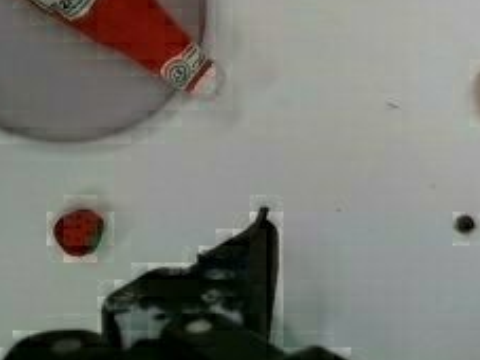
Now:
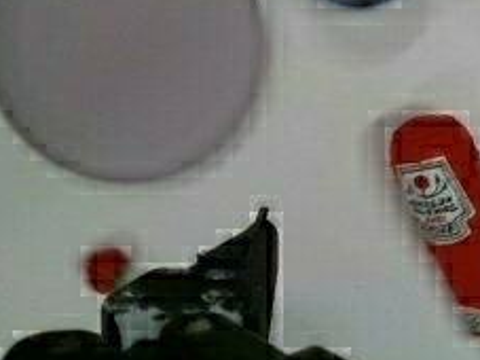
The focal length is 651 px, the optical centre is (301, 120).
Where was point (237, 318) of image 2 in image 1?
on the gripper
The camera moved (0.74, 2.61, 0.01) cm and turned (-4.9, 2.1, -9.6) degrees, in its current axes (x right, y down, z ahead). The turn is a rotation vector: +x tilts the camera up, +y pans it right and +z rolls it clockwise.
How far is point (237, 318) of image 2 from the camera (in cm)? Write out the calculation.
Match in image 1: it moves with the camera, so can't triangulate
Depth ≈ 10.9 cm
